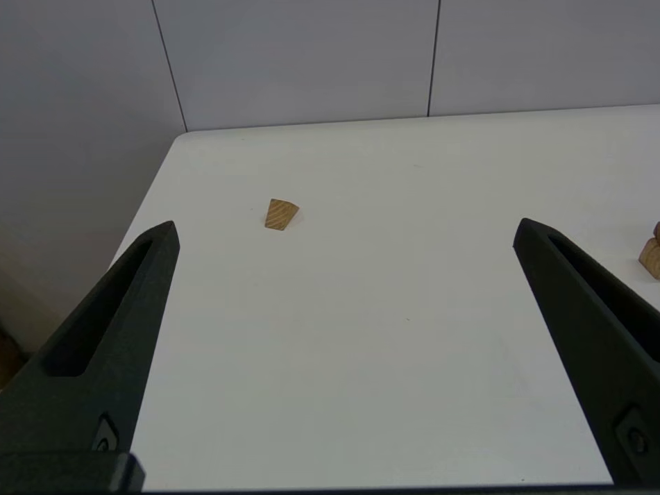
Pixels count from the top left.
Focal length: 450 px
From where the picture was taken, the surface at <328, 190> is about 0.581 m away.
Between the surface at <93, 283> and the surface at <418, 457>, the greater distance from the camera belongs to the surface at <93, 283>.
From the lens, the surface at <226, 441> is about 0.330 m away.
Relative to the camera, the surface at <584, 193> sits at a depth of 0.554 m.
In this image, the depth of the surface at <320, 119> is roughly 0.733 m.
